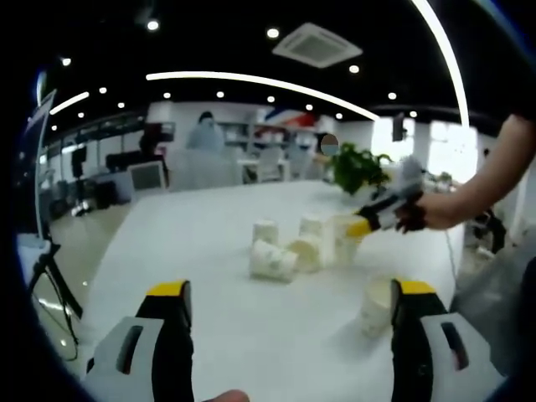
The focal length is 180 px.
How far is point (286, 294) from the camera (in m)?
0.30
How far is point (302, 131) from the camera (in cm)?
579.4
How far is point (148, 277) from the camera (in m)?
0.27
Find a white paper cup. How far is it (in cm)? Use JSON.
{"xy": [270, 261], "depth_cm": 31.6}
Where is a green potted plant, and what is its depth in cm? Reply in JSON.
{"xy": [358, 169], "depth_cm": 72.8}
